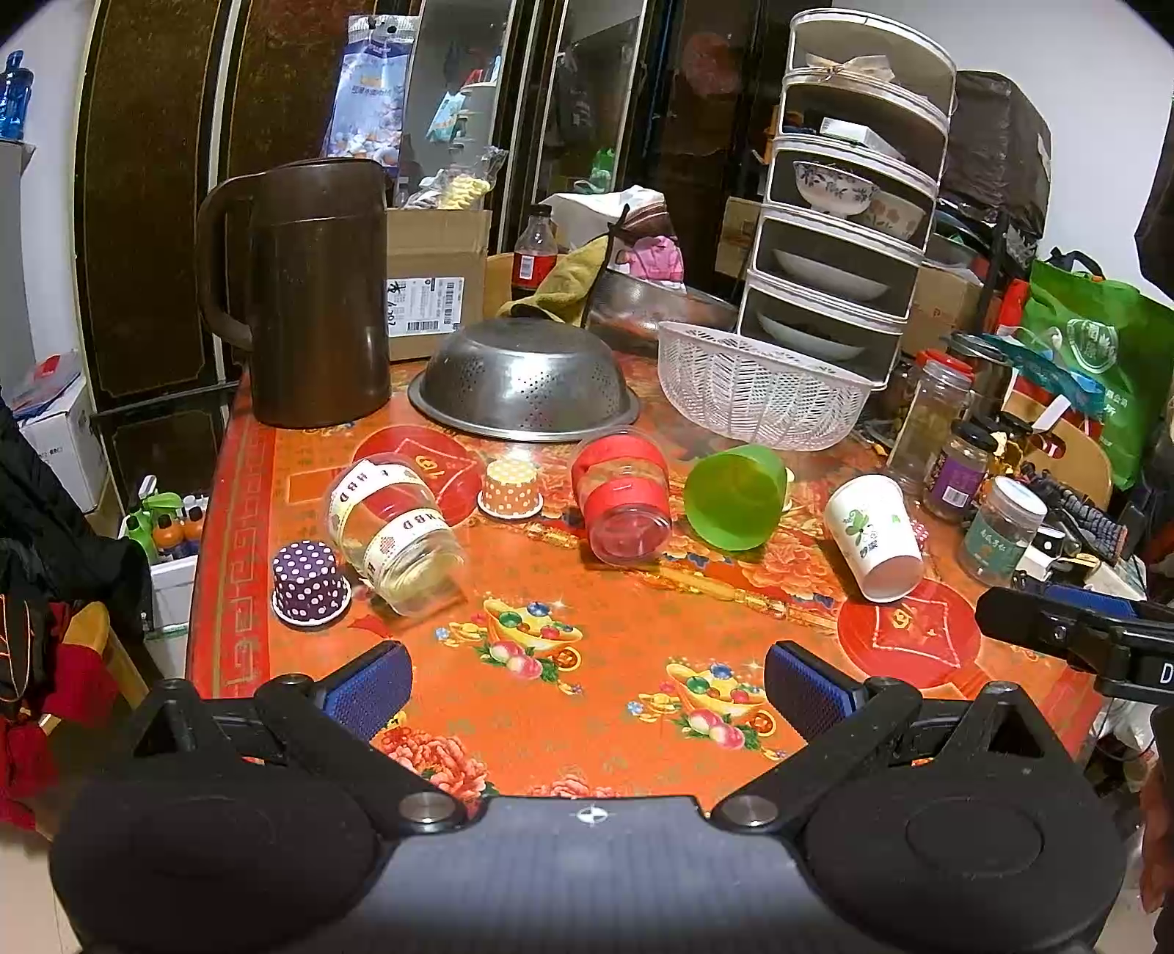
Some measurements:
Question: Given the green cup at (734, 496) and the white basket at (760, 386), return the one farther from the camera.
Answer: the white basket

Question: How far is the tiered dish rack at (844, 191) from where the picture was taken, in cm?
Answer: around 49.6 cm

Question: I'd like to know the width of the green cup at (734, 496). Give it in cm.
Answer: around 7.3 cm

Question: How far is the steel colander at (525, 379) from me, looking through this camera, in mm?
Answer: around 500 mm

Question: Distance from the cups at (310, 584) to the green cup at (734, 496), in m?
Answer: around 0.282 m

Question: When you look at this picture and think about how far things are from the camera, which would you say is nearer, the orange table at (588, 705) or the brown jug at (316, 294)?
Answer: the orange table

